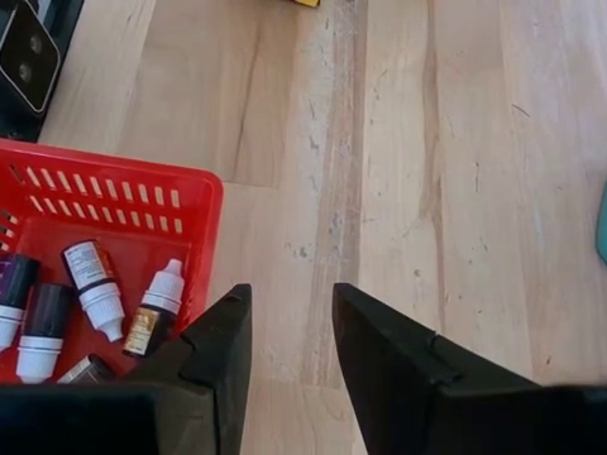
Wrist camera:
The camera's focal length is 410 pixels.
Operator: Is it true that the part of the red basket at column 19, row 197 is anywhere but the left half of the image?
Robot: no
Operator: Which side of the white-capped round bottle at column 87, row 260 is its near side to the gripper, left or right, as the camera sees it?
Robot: right
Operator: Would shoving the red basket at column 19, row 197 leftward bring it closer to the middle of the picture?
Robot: no
